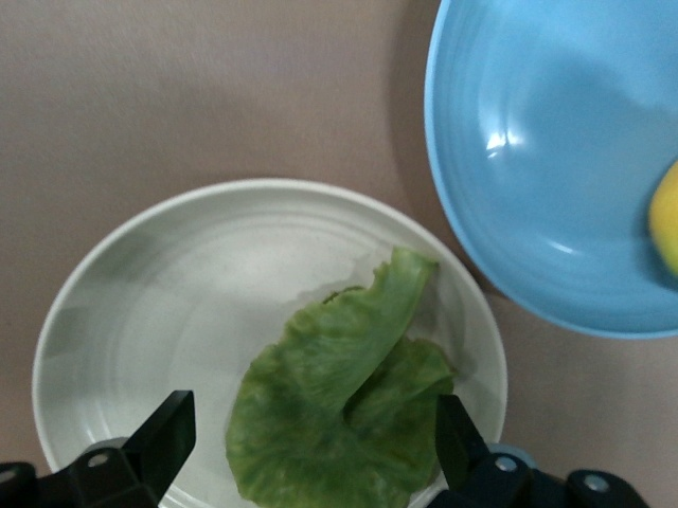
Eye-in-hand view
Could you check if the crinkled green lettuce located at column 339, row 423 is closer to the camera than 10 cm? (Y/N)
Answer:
N
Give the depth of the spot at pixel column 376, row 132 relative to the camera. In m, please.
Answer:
Somewhere near 0.172 m.
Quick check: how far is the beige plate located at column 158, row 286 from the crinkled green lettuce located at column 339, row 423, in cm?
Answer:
Somewhere around 9.9 cm.
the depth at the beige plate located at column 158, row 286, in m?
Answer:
That's 0.174 m.
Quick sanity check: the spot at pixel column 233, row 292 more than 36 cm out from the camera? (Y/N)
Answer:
N
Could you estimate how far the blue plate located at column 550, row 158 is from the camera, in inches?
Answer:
The depth is 6.8 in.
